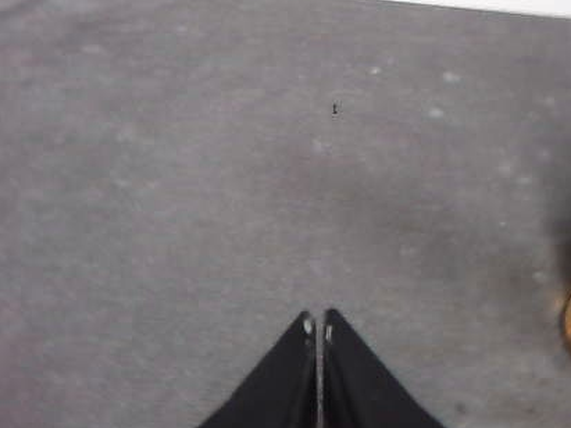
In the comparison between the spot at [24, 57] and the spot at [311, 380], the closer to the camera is the spot at [311, 380].
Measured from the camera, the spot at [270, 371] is 9.7 cm away.
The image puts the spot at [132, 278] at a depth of 31.0 cm.
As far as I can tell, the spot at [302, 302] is 30.2 cm from the camera.
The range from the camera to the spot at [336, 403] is 9.9 cm.
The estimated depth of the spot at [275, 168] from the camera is 39.7 cm.
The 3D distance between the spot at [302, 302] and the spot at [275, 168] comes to 11.9 cm.
